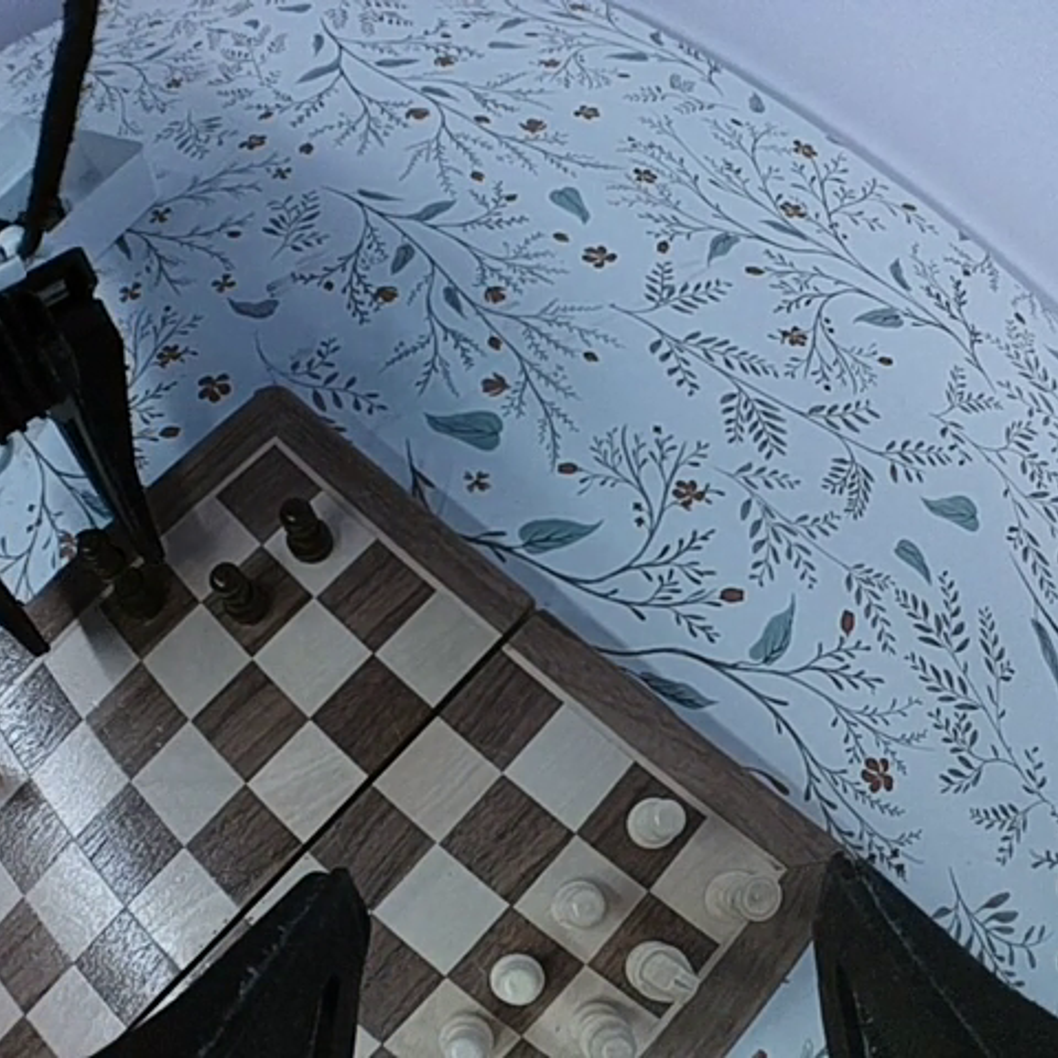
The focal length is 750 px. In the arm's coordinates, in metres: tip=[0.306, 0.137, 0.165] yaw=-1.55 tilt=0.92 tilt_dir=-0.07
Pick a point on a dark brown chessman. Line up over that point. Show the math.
Dark brown chessman: pixel (305, 534)
Going straight down, the gripper lands at: (537, 895)
Offset right in the image ≈ -0.079 m
Offset up in the image ≈ 0.114 m
Image right, in the arm's axes = (cos(yaw), sin(yaw)) = (cos(-1.55), sin(-1.55)) = (0.021, -1.000)
Image up, in the arm's axes = (-sin(yaw), cos(yaw)) = (1.000, 0.021)
Move = offset right * image right + offset up * image up = -0.079 * (0.021, -1.000) + 0.114 * (1.000, 0.021) = (0.112, 0.081) m
Target = tip + move = (0.306, 0.137) + (0.112, 0.081) = (0.418, 0.218) m
Length of the move = sqrt(0.112^2 + 0.081^2) = 0.138 m
Already lined up (within 0.02 m)? 0.138 >= 0.02, so no
